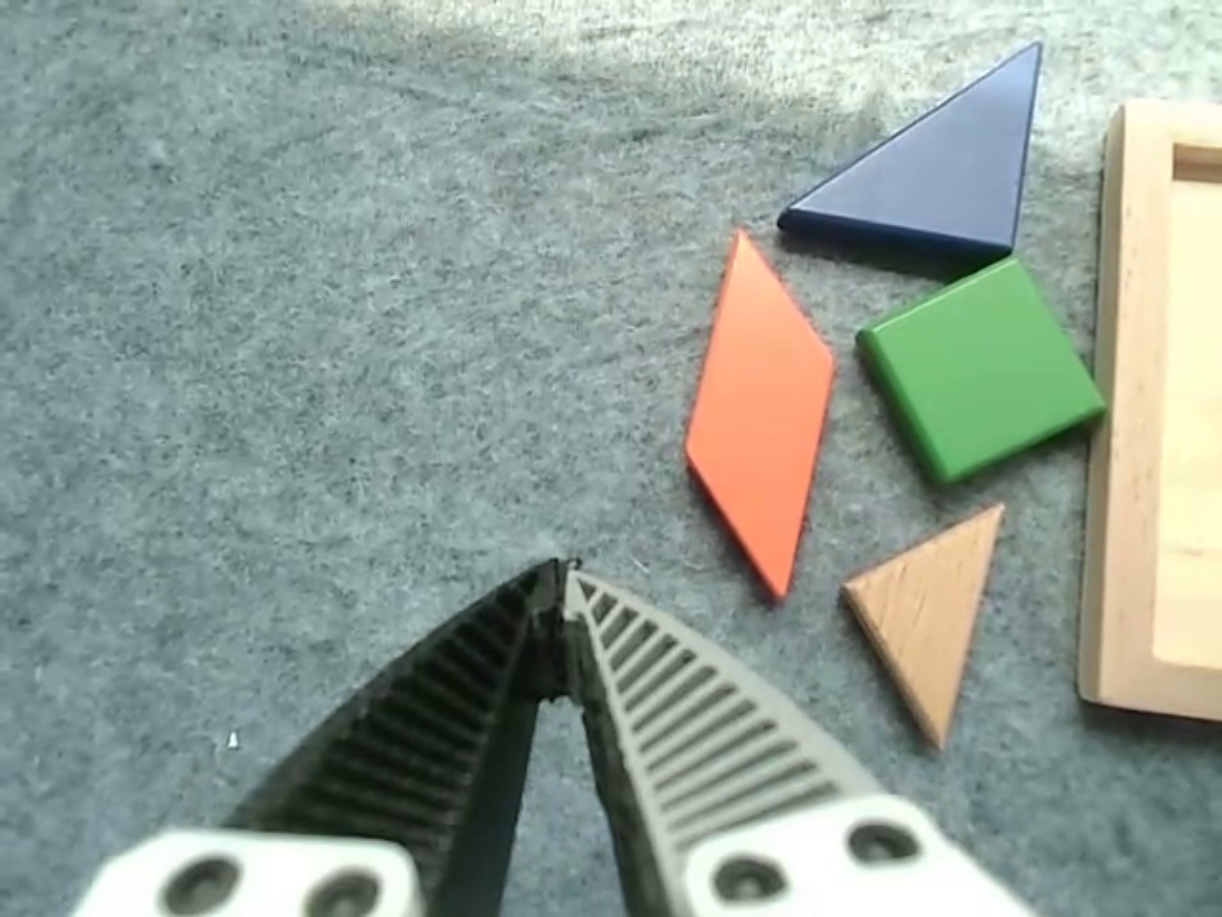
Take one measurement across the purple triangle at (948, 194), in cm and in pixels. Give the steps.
Real span ~ 3.3 cm
Edge pixels: (903, 126), (993, 261)
Span in pixels = sqrt((993 - 903)**2 + (261 - 126)**2) = 162 px
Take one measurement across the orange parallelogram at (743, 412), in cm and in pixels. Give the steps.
Real span ~ 2.6 cm
Edge pixels: (693, 402), (824, 430)
Span in pixels = sqrt((824 - 693)**2 + (430 - 402)**2) = 134 px
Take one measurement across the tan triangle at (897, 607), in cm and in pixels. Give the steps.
Real span ~ 2.4 cm
Edge pixels: (843, 594), (972, 626)
Span in pixels = sqrt((972 - 843)**2 + (626 - 594)**2) = 133 px
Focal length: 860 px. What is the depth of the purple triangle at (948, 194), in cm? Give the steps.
Depth = focal length * real span / span in pixels = 860 * 3.3 / 162 = 17.5 cm
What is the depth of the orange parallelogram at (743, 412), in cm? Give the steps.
Depth = focal length * real span / span in pixels = 860 * 2.6 / 134 = 16.7 cm
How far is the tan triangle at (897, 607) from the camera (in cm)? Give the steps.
Depth = focal length * real span / span in pixels = 860 * 2.4 / 133 = 15.5 cm
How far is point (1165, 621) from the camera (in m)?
0.17
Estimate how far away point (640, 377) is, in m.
0.18
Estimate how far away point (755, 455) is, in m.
0.17
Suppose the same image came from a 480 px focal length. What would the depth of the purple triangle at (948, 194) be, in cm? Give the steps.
Depth = focal length * real span / span in pixels = 480 * 3.3 / 162 = 9.8 cm
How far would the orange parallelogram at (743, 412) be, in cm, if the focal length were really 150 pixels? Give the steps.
Depth = focal length * real span / span in pixels = 150 * 2.6 / 134 = 2.9 cm
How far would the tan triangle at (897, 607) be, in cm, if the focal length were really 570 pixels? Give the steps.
Depth = focal length * real span / span in pixels = 570 * 2.4 / 133 = 10.3 cm
